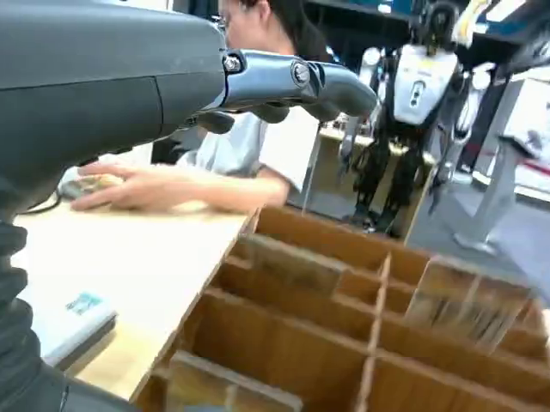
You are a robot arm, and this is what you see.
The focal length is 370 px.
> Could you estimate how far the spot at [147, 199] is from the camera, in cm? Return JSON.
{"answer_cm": 52.5}
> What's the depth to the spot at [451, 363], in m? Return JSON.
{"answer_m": 0.201}
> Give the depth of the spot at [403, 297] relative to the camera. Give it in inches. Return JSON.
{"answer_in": 8.8}
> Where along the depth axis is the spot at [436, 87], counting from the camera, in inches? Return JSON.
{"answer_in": 66.9}
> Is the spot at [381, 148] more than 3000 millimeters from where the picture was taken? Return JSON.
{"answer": false}
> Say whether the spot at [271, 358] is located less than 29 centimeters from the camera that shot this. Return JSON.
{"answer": true}
